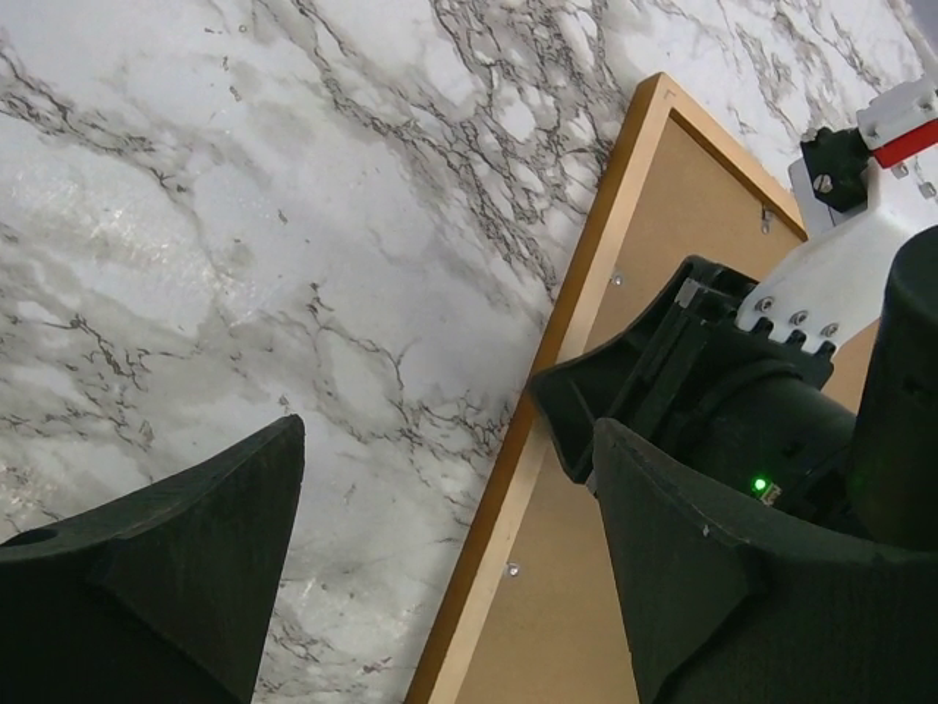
Does the board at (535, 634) lie left or right of the jaws?
=> The board? right.
Estimate the camera's range to the board.
=> Estimated at 31.5 centimetres.
